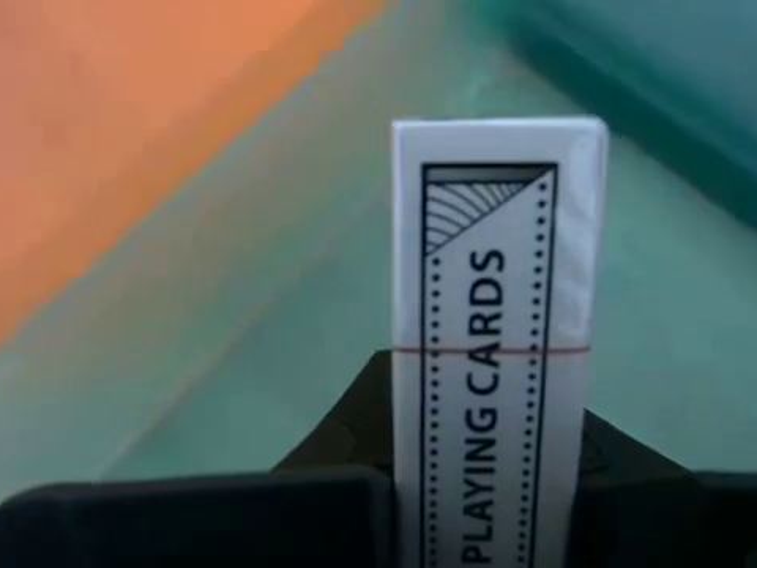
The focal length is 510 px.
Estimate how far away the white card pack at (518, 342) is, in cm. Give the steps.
Physical span ≈ 2.0 cm
Edges: (395, 342), (589, 342)
Span in the image = 589 - 395 = 194 px
Depth = focal length × physical span / span in the image = 510 × 2.0 / 194 = 5.3 cm
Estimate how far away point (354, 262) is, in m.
0.173
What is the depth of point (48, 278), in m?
0.168
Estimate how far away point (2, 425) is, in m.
0.154
